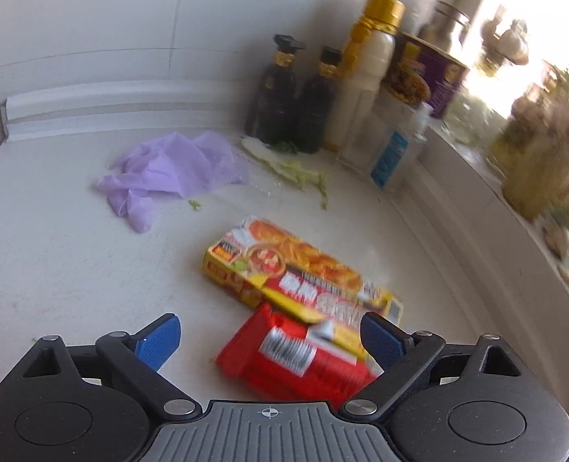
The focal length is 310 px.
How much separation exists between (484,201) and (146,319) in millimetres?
365

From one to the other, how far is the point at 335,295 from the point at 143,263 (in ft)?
0.53

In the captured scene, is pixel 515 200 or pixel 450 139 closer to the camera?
pixel 515 200

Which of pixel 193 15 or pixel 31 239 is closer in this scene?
pixel 31 239

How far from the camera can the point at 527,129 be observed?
0.919ft

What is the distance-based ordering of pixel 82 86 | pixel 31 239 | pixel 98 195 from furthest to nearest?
1. pixel 82 86
2. pixel 98 195
3. pixel 31 239

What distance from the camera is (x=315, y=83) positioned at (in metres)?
0.38

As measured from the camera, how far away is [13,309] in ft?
0.55

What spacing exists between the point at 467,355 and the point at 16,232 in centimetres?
34.2

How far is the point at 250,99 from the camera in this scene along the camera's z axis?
429mm

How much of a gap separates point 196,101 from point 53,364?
0.41 metres

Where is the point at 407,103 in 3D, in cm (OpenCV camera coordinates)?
(18.7, -19.3, 41.6)

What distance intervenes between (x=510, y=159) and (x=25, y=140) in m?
0.65

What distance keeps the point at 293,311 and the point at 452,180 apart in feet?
0.89

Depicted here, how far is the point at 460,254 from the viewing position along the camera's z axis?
328 mm

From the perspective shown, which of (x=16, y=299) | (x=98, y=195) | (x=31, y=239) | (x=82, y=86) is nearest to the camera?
(x=16, y=299)

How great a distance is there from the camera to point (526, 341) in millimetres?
242

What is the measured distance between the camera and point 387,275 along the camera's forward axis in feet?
1.01

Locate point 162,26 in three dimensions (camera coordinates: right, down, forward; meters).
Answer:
(-0.153, -0.267, 0.314)

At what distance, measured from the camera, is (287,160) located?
0.41 metres

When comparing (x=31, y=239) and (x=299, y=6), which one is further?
(x=299, y=6)

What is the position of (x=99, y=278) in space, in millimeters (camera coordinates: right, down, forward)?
(-150, 37, 217)

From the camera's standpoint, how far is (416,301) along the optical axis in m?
0.29
